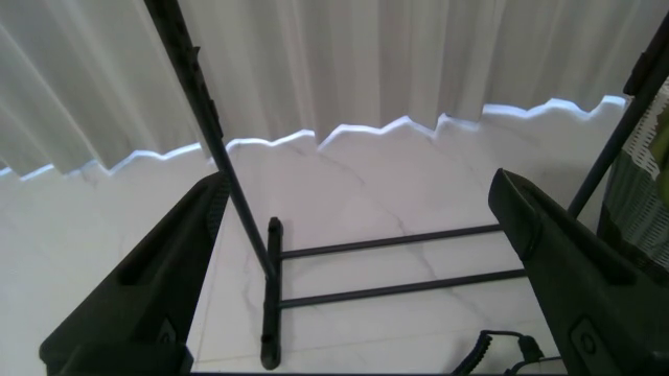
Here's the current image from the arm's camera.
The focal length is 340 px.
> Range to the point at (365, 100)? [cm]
~123 centimeters
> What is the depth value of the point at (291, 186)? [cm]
~114 centimeters
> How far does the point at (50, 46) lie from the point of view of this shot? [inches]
~40 inches
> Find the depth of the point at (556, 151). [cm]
~115 centimeters
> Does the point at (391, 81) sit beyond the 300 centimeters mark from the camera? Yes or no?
No
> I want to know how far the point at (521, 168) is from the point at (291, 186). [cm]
~75 centimeters
